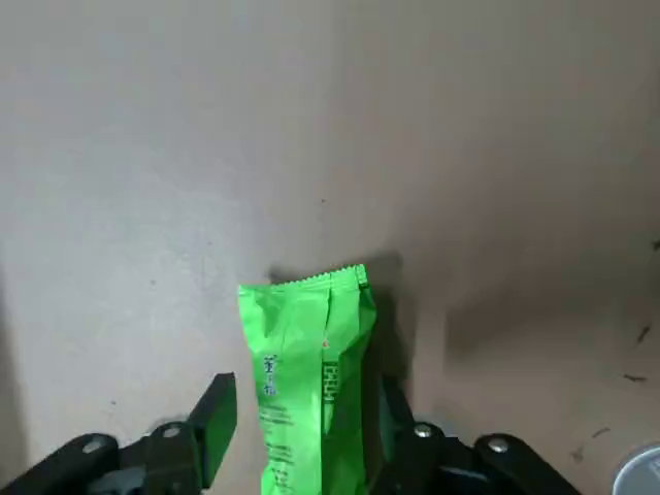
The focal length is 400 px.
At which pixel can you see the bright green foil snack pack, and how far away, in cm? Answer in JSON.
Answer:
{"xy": [310, 371], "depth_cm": 15.1}

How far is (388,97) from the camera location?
0.525 feet

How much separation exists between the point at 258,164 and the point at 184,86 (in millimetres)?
49

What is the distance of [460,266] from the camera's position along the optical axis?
166 mm

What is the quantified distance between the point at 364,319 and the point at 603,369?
10.0 centimetres

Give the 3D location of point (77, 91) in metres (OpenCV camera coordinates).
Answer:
(-0.122, -0.076, 0.191)

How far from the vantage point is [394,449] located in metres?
0.103

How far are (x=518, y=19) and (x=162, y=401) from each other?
242mm

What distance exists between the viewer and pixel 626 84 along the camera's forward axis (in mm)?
141

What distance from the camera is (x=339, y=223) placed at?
17.5cm

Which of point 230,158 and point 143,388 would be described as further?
point 143,388

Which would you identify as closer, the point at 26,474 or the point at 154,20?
the point at 26,474

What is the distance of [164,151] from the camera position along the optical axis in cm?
18.7

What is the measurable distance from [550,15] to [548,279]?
98mm

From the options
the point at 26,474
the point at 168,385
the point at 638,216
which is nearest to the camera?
the point at 26,474

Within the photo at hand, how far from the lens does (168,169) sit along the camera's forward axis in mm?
188

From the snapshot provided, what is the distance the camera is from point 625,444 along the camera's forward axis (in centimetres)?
16.5

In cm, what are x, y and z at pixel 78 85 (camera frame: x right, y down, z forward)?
(-12.1, -7.9, 19.0)
